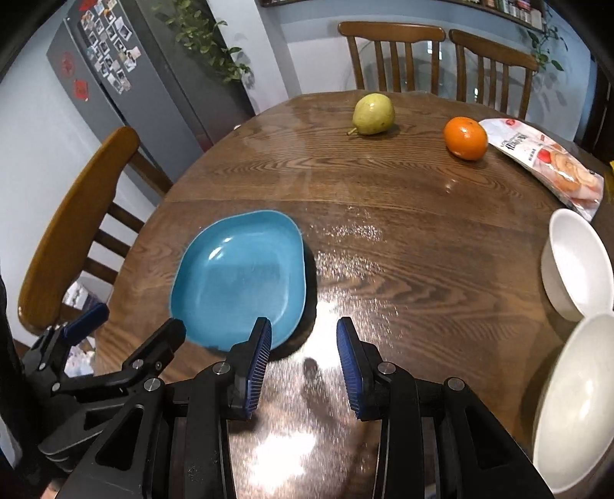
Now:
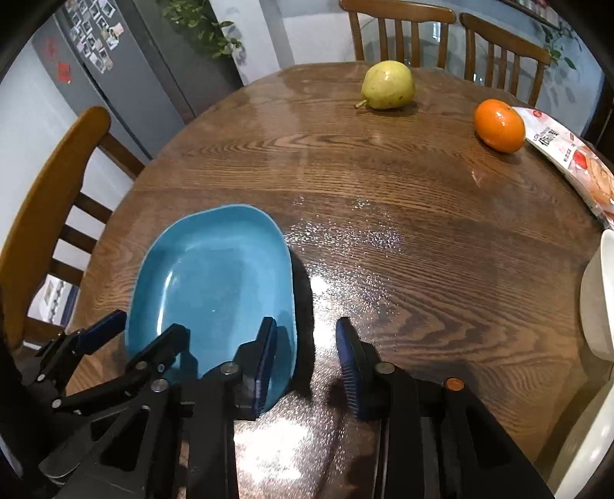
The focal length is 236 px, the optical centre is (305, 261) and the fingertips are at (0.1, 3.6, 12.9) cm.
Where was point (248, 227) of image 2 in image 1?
[271, 226]
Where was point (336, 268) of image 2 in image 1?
[331, 250]
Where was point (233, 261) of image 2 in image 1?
[258, 252]
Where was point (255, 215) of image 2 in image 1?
[277, 217]
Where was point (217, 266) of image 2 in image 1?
[245, 253]
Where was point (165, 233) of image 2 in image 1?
[202, 233]
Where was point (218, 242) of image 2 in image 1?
[246, 237]
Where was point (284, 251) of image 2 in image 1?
[299, 242]
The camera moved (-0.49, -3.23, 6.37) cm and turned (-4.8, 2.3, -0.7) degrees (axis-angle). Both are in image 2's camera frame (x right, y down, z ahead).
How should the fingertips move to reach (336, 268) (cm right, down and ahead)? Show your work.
In image 1: (331, 250)
Lens distortion: small
Corrected for the turn = (331, 250) rotated by (4.8, -2.3, 0.7) degrees = (322, 230)
Parallax in y = 230 − 268 = -38 px
Pixels from centre = 230 − 261 = -31 px
Depth = (focal length × move down − pixels from centre × move ahead) / parallax = (236 × (-3.23) − (-31) × 6.37) / (-38) = (-762.28 − (-197.47)) / (-38) = -564.81 / (-38) = 14.9 cm
Right of the camera = (x − centre x) × depth / focal length = (336 − 305) × 14.9 / 236 = 2.0 cm
Down from the camera = (y − centre y) × depth / focal length = (268 − 261) × 14.9 / 236 = 0.4 cm
From the fingertips = (right, down, depth) − fingertips = (2.0, 0.4, 14.9) − (0.1, 3.6, 12.9) = (1.9, -3.2, 2.0) cm
Between the fingers? no
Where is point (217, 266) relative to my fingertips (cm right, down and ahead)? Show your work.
In image 1: (245, 253)
Lens distortion: small
Corrected for the turn = (245, 253) rotated by (4.8, -2.3, 0.7) degrees = (235, 232)
Parallax in y = 232 − 266 = -34 px
Pixels from centre = 232 − 261 = -29 px
Depth = (focal length × move down − pixels from centre × move ahead) / parallax = (236 × (-3.23) − (-29) × 6.37) / (-34) = (-762.28 − (-184.73)) / (-34) = -577.55 / (-34) = 17.0 cm
Right of the camera ≈ -6.7 cm
Down from the camera ≈ 0.3 cm
From the fingertips = (right, down, depth) − fingertips = (-6.7, 0.3, 17.0) − (0.1, 3.6, 12.9) = (-6.8, -3.3, 4.1) cm
Between the fingers? no
